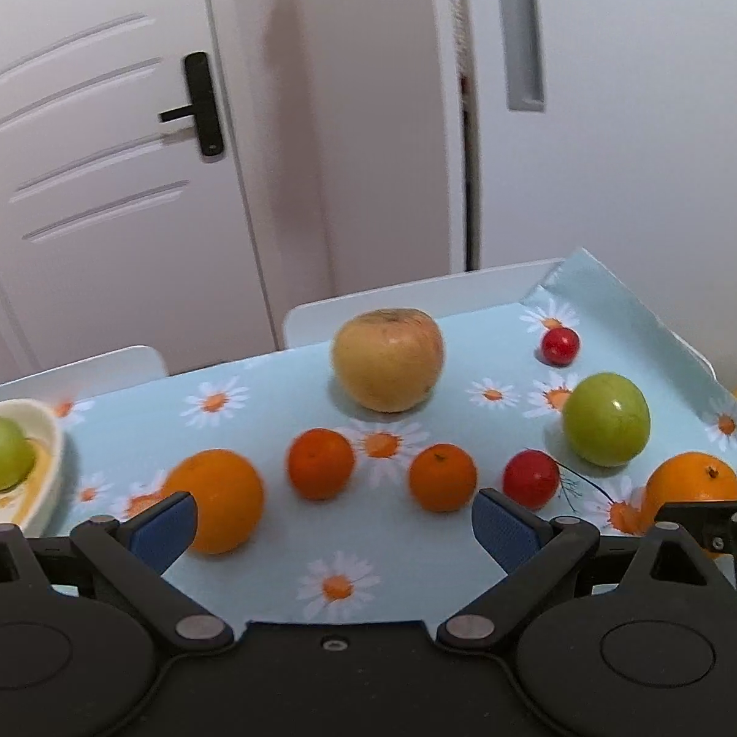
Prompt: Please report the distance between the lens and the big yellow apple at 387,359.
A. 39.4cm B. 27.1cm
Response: B

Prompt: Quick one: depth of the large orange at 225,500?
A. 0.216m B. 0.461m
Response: A

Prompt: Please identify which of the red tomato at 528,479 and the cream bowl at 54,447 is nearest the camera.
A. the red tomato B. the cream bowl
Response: A

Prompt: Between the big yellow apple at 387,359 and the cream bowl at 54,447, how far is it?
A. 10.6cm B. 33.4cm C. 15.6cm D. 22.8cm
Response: D

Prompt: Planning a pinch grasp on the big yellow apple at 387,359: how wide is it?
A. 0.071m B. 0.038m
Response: A

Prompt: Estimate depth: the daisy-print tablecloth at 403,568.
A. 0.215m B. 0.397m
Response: A

